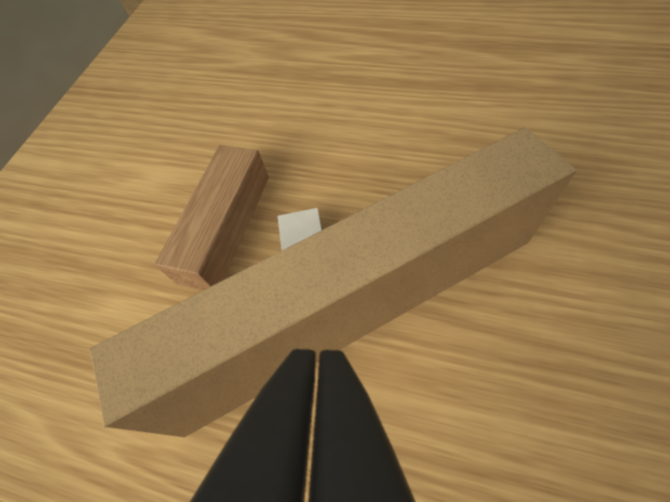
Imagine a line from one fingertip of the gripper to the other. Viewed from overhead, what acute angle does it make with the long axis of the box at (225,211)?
approximately 76 degrees
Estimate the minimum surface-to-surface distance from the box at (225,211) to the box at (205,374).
approximately 0.039 m
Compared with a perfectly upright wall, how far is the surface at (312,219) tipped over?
approximately 90 degrees
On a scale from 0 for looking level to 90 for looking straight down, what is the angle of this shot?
approximately 60 degrees
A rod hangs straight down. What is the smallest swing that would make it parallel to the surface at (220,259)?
approximately 0 degrees
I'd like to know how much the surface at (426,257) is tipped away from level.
approximately 89 degrees
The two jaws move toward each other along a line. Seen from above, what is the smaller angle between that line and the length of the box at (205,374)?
approximately 30 degrees
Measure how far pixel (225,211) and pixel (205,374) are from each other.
approximately 0.124 m
